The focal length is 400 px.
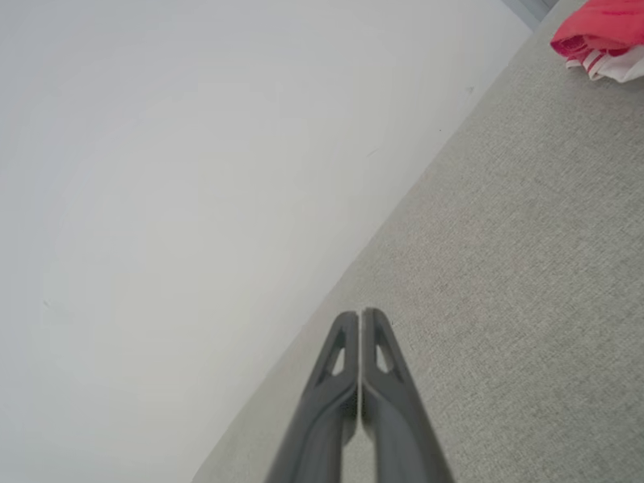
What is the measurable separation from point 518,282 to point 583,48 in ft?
0.481

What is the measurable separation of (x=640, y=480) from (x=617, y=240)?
0.322 ft

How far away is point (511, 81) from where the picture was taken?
12.97 inches

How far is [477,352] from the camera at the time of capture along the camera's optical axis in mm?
209

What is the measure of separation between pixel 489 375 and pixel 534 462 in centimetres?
4.5

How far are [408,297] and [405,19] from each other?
1.255ft

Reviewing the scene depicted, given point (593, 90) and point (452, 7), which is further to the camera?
point (452, 7)

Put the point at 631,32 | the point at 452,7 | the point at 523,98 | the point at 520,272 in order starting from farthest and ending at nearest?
the point at 452,7 > the point at 523,98 > the point at 520,272 > the point at 631,32

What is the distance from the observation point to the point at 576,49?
0.227m

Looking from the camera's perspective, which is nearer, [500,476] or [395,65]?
[500,476]

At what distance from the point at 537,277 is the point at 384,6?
0.425 m

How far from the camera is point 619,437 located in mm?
135

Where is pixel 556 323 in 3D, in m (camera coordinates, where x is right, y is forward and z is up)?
(0.109, 0.177, -0.038)

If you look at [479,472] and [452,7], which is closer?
[479,472]

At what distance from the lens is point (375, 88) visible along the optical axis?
20.38 inches

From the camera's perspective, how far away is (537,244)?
0.209m

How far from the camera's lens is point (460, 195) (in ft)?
0.985

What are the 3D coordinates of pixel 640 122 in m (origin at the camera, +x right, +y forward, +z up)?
(0.161, 0.189, 0.061)

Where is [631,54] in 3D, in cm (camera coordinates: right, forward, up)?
(16.1, 19.4, 9.8)

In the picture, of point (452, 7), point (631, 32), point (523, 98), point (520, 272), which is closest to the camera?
point (631, 32)

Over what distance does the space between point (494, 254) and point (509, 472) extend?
0.118 m

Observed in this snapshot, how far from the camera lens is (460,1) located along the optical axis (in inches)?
19.51

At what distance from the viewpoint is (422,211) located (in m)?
0.344
